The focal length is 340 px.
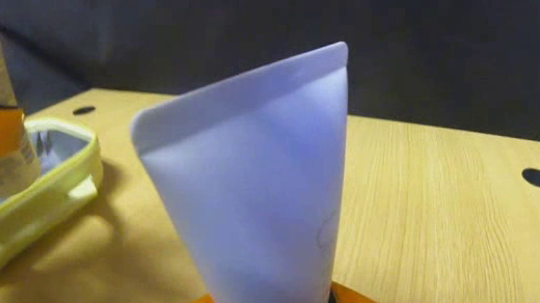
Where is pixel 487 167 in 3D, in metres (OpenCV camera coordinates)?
(0.287, 0.026, 0.374)

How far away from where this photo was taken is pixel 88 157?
0.308 meters

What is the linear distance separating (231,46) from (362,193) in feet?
1.143

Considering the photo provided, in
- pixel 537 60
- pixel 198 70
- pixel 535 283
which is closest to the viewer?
pixel 535 283

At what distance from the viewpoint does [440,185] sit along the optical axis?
1.158 ft

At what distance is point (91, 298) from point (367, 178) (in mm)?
320

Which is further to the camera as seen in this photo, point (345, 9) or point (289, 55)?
point (289, 55)

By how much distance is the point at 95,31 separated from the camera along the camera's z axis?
23.85 inches

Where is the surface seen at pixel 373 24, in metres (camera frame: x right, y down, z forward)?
(0.144, -0.200, 0.418)

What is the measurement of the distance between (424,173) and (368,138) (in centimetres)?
11.3

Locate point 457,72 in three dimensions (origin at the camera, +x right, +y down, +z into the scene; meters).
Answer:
(0.270, -0.128, 0.414)

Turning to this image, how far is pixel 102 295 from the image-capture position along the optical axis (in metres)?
0.230

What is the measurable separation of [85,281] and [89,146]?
0.507 ft

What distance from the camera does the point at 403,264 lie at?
10.04 inches

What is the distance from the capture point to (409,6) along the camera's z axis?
38.0 cm

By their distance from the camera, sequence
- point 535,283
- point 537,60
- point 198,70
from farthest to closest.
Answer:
point 198,70 → point 537,60 → point 535,283

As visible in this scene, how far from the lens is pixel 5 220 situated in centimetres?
22.5

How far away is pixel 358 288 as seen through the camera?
0.237 m

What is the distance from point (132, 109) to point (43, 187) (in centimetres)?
37.2

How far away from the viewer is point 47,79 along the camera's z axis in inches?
29.24

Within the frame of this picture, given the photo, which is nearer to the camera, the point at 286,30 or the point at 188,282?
the point at 188,282

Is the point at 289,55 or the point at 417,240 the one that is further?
the point at 289,55

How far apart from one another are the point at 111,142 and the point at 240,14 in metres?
0.308
